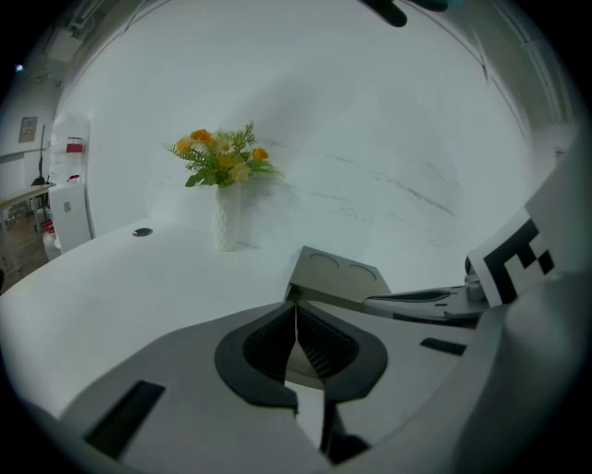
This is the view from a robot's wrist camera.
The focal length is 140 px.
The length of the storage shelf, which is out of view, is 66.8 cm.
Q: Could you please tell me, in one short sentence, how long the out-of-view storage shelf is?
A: The storage shelf is 66.8 cm long.
Q: From the camera, how far is point (x=235, y=171) in centimeters? Tell me briefly.
A: The depth of point (x=235, y=171) is 24.6 cm.
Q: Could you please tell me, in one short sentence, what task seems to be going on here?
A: Two grippers appear to be handling a grey box on a white table.
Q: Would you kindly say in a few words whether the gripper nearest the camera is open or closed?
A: Closed, with its fingertips together.
Q: Compare the container located at (x=332, y=273) with point (x=263, y=316): which one is closer to the camera? Use a full sentence.
A: Out of the container located at (x=332, y=273) and point (x=263, y=316), closest to the camera is point (x=263, y=316).
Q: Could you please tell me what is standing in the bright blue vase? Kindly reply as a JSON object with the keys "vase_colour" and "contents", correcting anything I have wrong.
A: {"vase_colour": "white, not bright blue", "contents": "yellow and orange flowers with green leaves"}
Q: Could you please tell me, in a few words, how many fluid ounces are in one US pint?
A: 16 US fluid ounces.
